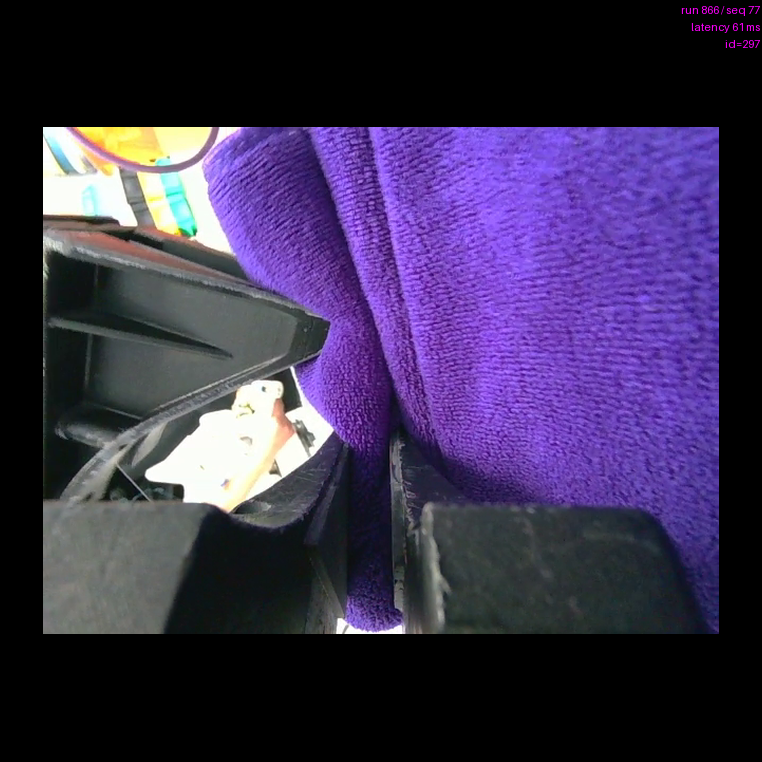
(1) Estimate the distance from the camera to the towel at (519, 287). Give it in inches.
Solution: 3.0
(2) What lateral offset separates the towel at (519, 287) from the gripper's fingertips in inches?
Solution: right: 1.2
